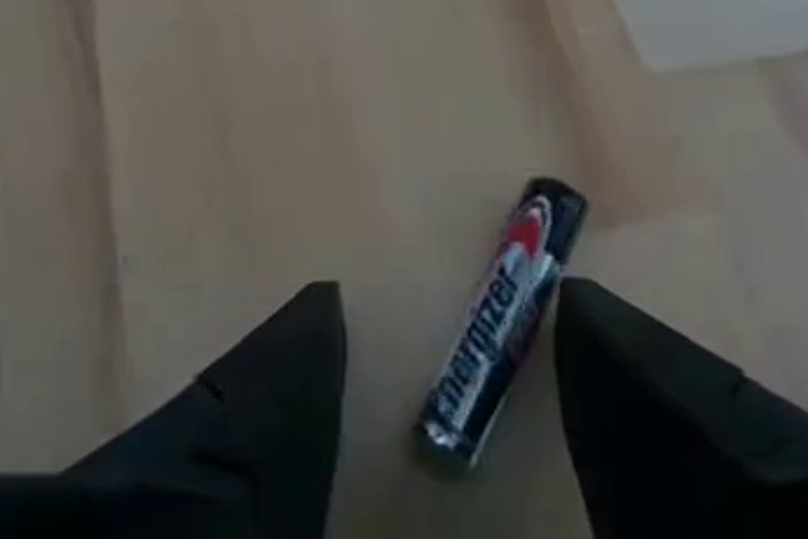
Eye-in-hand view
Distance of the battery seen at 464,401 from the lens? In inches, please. 4.0 inches
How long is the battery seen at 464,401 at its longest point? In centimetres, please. 4.4 centimetres
